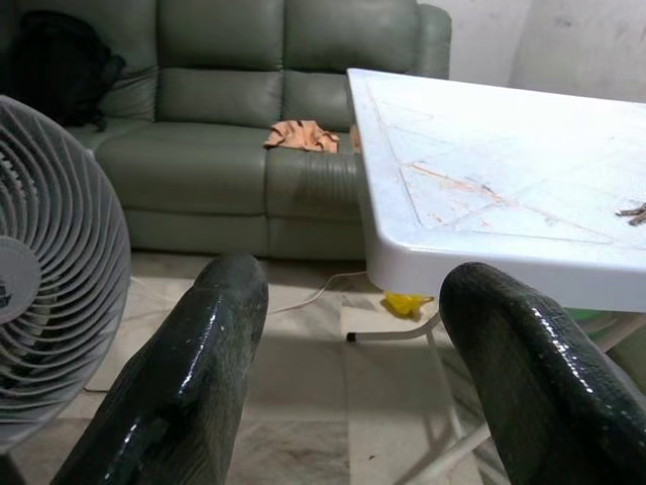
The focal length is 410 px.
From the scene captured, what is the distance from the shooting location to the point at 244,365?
0.270ft

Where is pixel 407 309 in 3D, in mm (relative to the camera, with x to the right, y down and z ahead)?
(261, 217, 1301)

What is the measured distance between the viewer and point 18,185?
1.010 feet

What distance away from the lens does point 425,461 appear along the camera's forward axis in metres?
0.914

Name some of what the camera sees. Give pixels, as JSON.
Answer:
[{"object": "keys", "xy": [634, 213]}]

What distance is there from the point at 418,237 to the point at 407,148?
8.50 inches

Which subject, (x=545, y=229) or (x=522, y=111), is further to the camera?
(x=522, y=111)

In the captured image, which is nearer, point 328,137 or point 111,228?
point 111,228

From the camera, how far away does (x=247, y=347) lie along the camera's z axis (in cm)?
8.3

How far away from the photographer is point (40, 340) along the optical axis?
12.86 inches

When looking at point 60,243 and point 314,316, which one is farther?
point 314,316

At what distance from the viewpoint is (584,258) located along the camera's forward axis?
1.012 feet

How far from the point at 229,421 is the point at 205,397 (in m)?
0.017

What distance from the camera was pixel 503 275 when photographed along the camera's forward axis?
3.50 inches

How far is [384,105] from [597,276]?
47.4cm

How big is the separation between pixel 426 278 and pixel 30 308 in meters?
0.311

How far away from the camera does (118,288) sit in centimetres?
36.9

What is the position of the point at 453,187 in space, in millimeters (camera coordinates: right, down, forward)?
(126, -52, 402)
